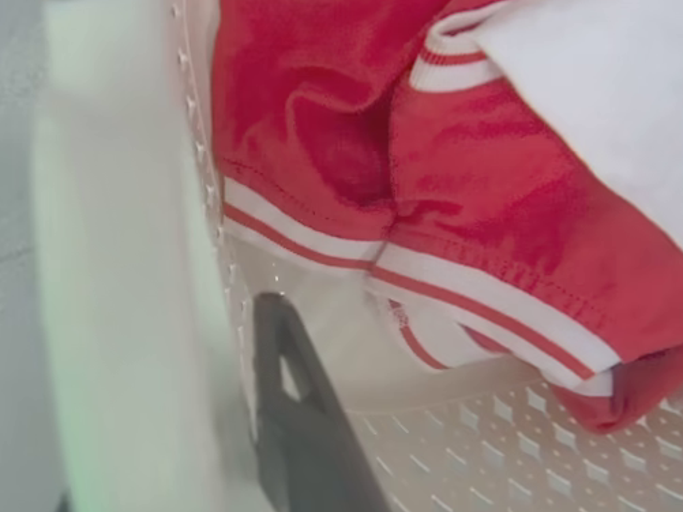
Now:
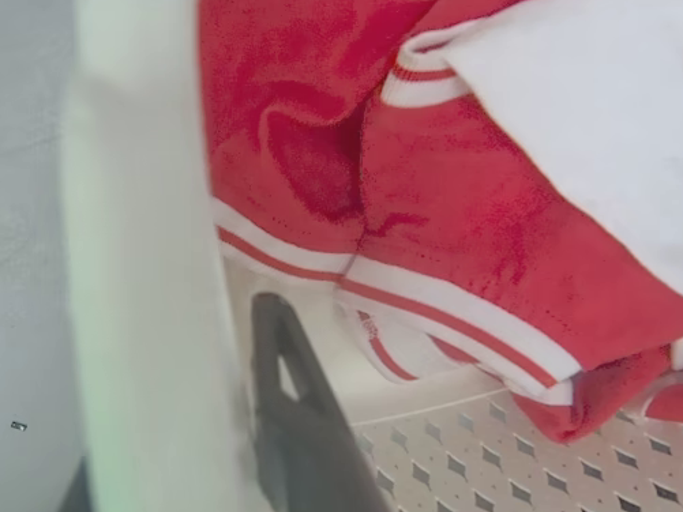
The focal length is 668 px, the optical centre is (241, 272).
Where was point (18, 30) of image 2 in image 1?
out of view
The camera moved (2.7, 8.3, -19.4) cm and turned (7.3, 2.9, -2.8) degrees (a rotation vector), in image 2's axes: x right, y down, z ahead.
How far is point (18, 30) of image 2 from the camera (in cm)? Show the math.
Match in image 1: out of view, so can't triangulate
Depth by eye ≈ 39.8 cm
